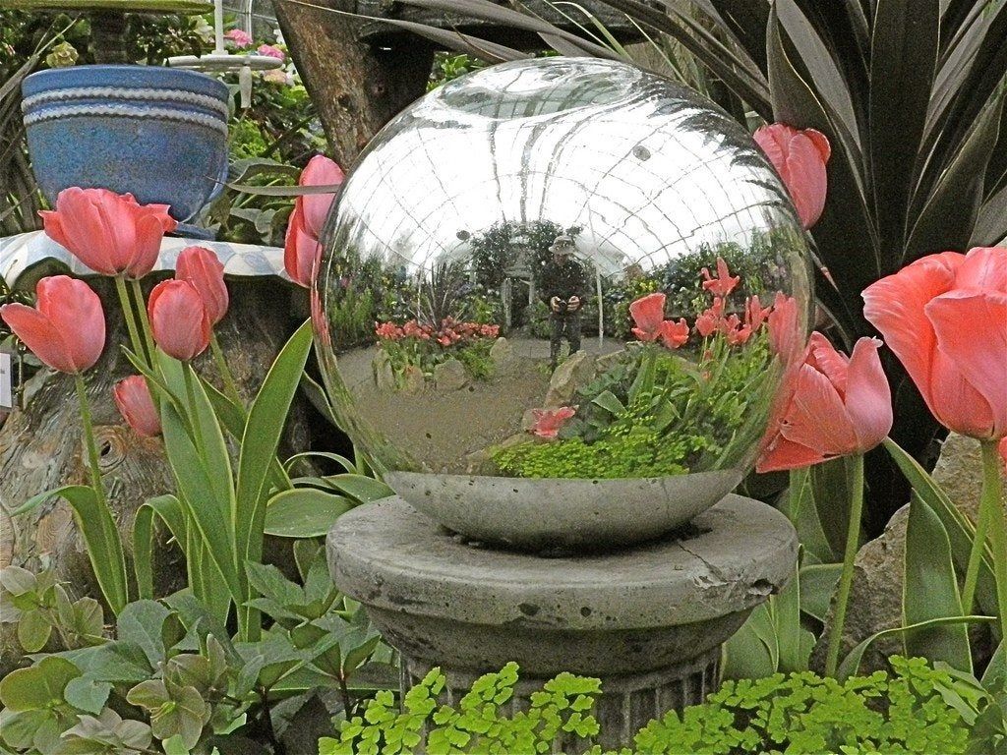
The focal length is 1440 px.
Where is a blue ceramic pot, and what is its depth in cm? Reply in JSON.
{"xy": [128, 132], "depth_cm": 143.9}
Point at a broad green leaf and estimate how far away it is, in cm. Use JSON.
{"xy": [264, 454], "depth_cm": 102.4}
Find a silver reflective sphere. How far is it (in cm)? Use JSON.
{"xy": [562, 303], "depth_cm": 70.9}
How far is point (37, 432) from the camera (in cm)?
147.2
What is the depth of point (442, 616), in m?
0.738
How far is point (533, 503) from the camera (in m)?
0.742
